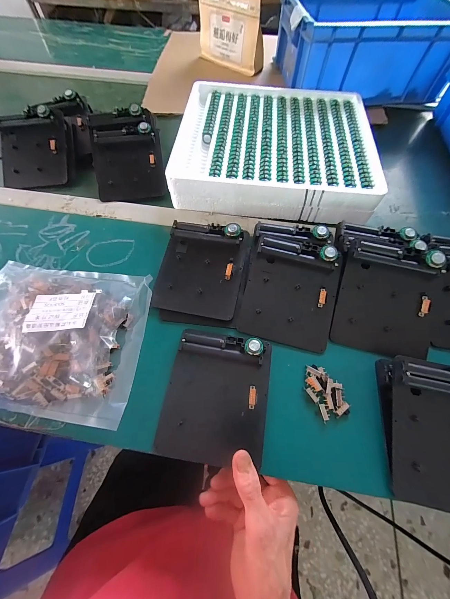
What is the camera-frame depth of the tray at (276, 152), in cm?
43.0
